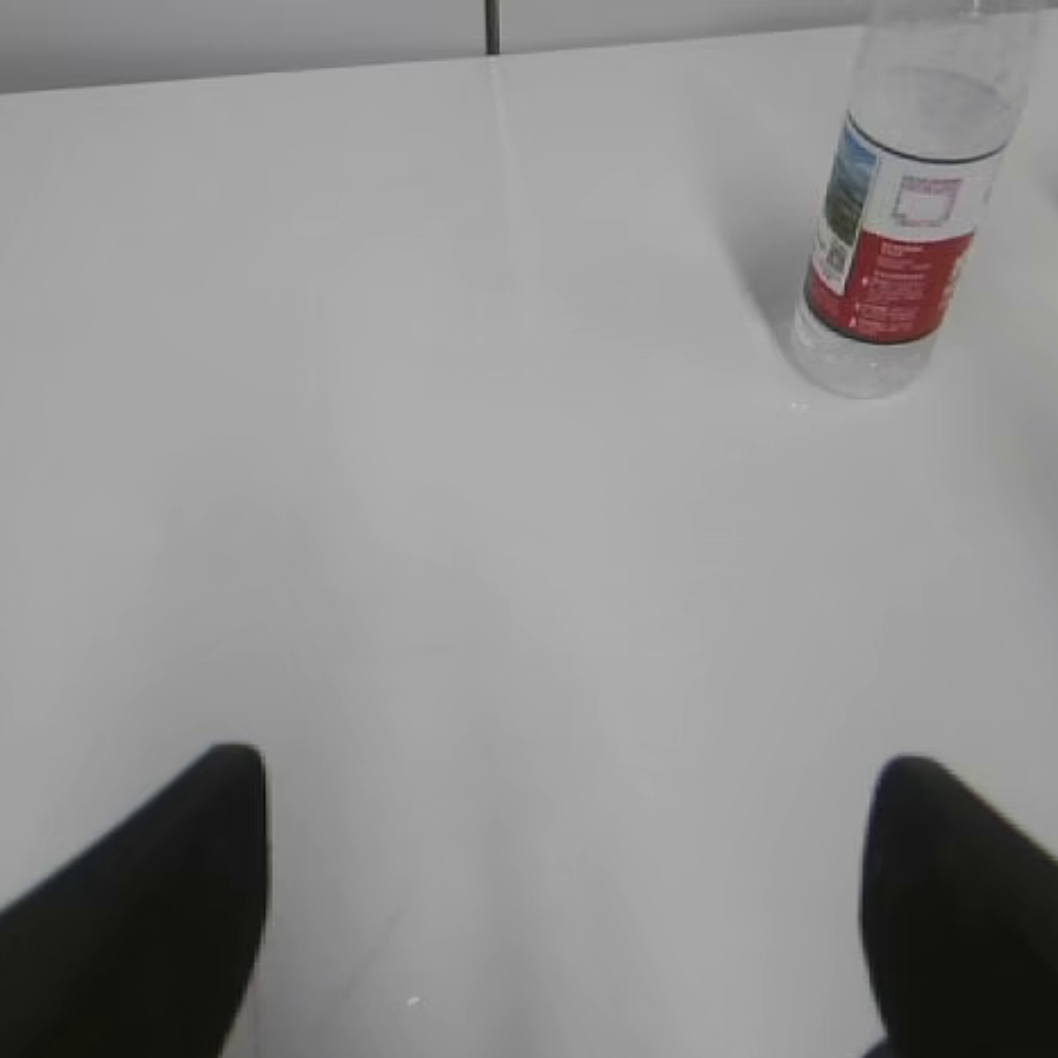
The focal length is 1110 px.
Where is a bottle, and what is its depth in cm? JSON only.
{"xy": [943, 73], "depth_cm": 40.6}
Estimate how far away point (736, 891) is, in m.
0.34
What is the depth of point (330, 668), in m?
0.40
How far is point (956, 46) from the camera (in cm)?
40.0
